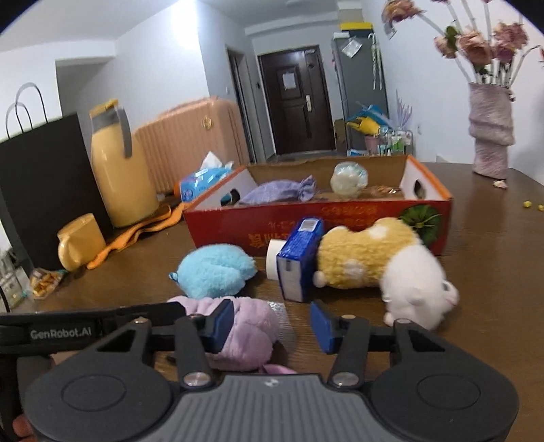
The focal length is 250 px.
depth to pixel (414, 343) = 0.08 meters
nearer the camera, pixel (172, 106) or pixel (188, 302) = pixel (188, 302)
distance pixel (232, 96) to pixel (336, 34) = 1.64 meters
